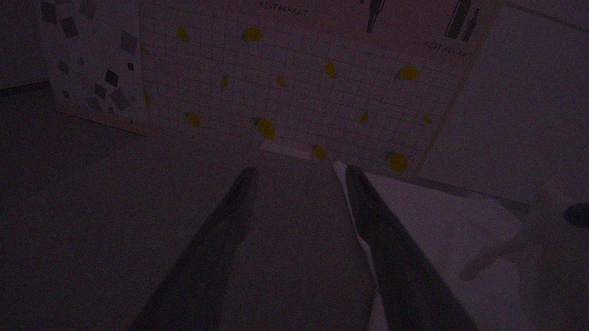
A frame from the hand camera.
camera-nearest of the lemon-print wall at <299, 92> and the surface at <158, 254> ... surface at <158, 254>
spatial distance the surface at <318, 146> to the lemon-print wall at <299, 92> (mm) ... 250
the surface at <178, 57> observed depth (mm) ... 920
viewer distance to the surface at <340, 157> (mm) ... 1001
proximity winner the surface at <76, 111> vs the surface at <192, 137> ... surface at <192, 137>
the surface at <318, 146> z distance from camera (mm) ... 1004
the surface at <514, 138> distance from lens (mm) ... 1005
